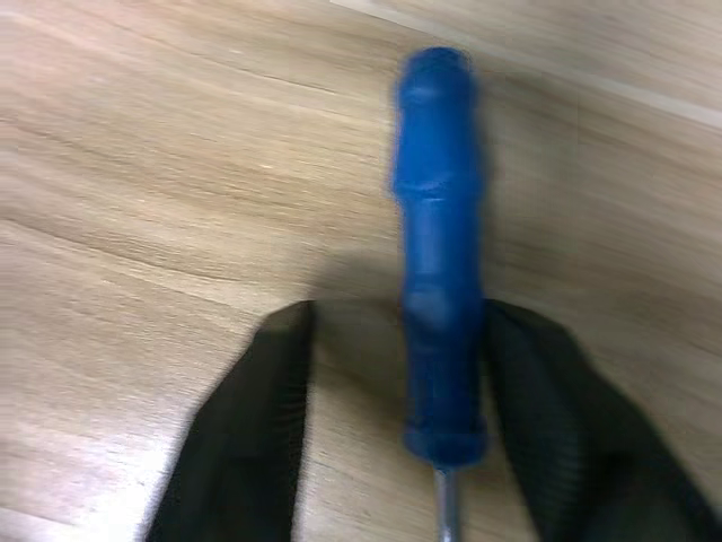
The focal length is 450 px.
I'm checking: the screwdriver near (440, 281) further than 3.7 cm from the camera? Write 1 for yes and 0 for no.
1
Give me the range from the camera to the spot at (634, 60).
Approximately 0.105 m
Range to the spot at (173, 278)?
Approximately 0.103 m
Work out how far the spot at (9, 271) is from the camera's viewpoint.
Approximately 0.104 m
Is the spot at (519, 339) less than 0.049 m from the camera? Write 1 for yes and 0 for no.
0
